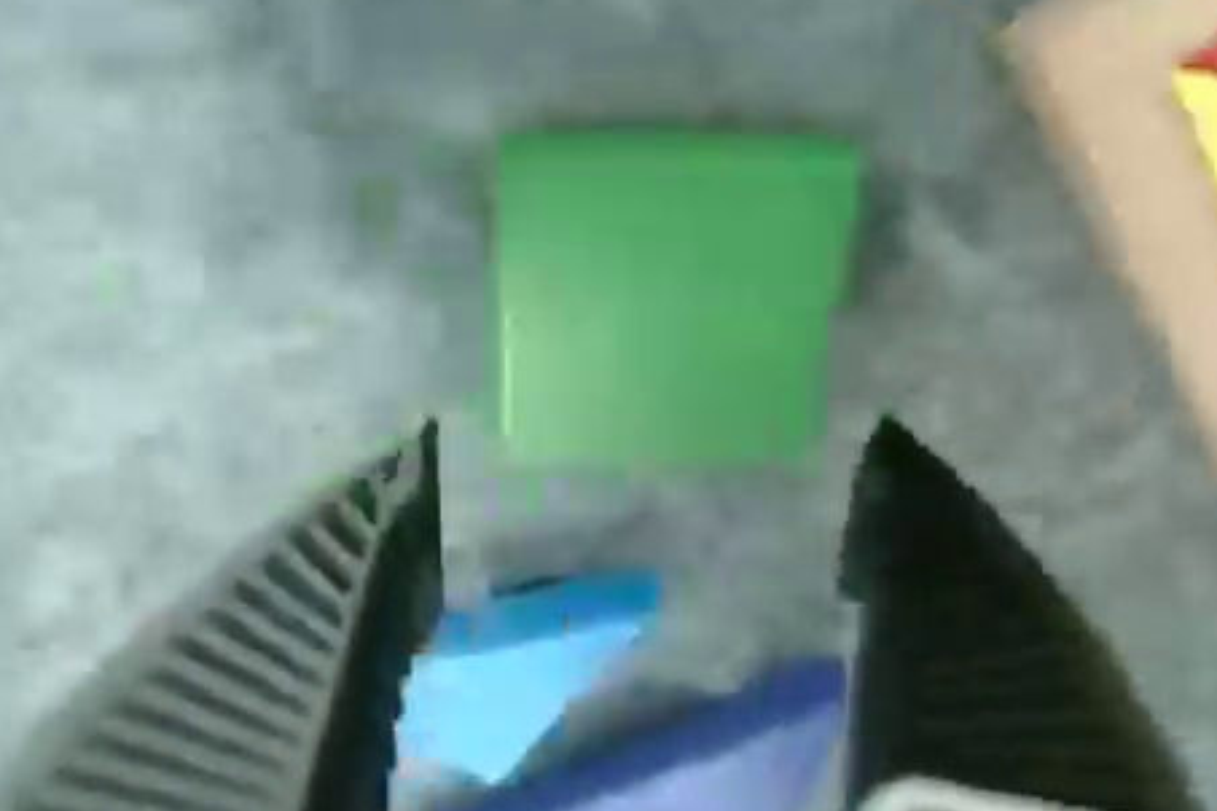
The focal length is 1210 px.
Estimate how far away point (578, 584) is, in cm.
14.5
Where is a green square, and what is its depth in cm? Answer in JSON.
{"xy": [675, 294], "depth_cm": 12.4}
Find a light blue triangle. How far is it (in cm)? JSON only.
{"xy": [519, 670], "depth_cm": 14.3}
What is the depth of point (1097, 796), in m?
0.081
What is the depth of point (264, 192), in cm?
12.6
